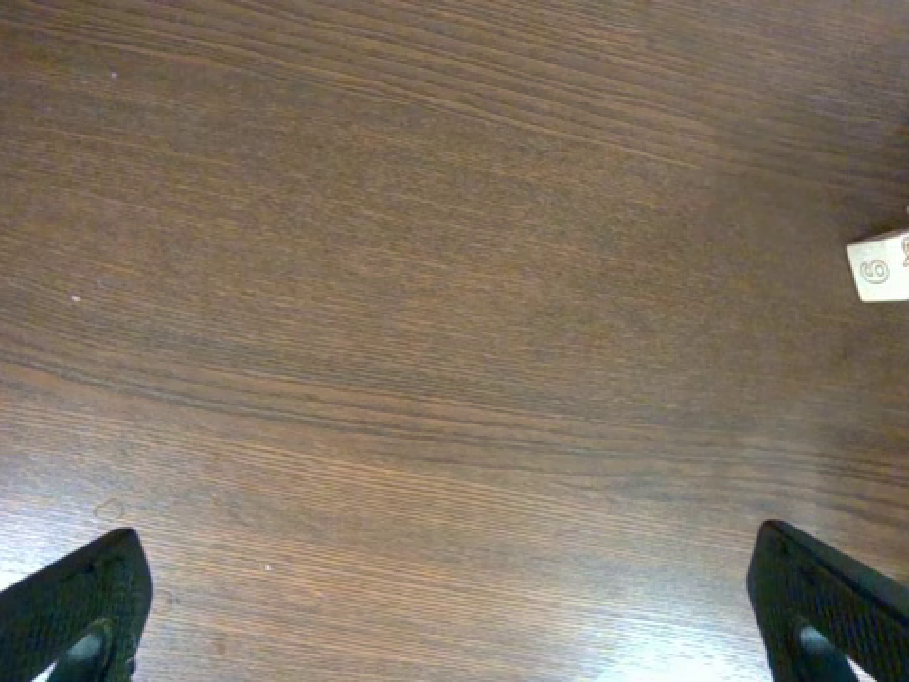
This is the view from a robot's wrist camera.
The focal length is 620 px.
distance left right from fingers to the block at pixel x=904, y=262? Measure in centimeters.
Answer:
That's 21.3 cm to the right.
How far off is the block at pixel x=904, y=262 from whoever took this picture? Measure in centimeters.
Answer:
Roughly 28.8 cm from the viewpoint.
